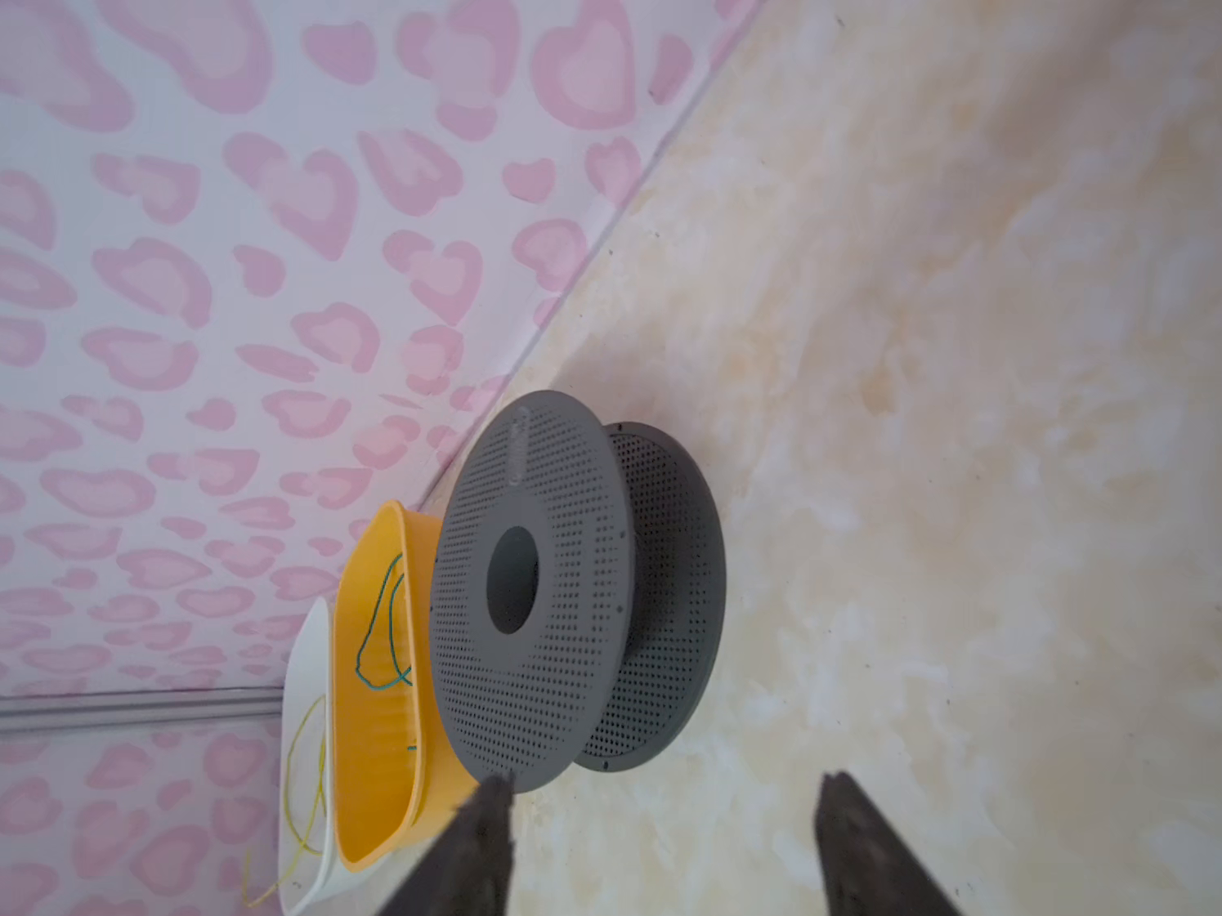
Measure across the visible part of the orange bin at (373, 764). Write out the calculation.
Real size ~ 24.7 cm
Edges: (376, 515), (408, 843)
Apparent size = sqrt((408 - 376)**2 + (843 - 515)**2) = 330 px
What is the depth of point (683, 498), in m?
0.307
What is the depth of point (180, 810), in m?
0.715
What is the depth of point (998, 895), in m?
0.180
